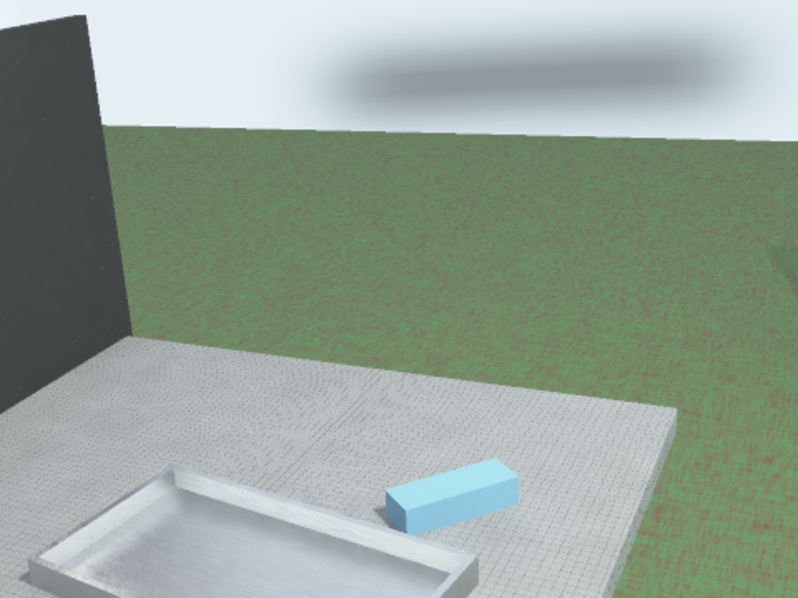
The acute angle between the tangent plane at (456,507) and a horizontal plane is 90°.
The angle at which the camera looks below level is 20°.
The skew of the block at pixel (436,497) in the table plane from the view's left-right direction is 27°.
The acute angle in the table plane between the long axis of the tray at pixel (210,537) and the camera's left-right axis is 31°.
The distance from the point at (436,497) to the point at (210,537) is 0.20 m.
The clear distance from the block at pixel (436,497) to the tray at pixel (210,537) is 0.03 m.
